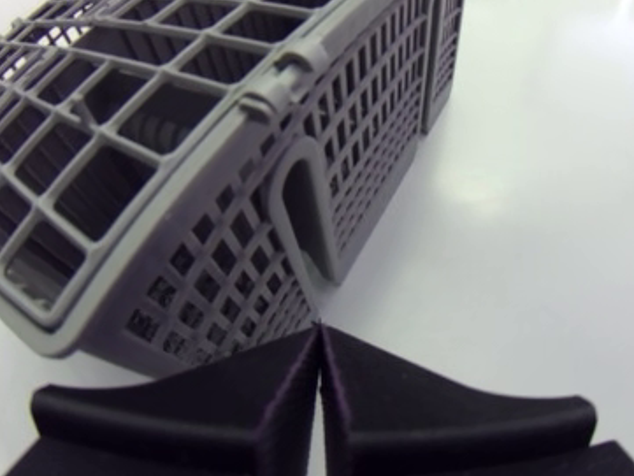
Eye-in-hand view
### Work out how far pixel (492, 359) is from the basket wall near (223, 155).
approx. 13.9 cm

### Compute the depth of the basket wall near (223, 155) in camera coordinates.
approx. 6.1 cm

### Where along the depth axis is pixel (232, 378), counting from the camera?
approx. 6.5 cm

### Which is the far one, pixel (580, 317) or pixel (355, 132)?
pixel (580, 317)

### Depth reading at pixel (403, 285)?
approx. 17.0 cm

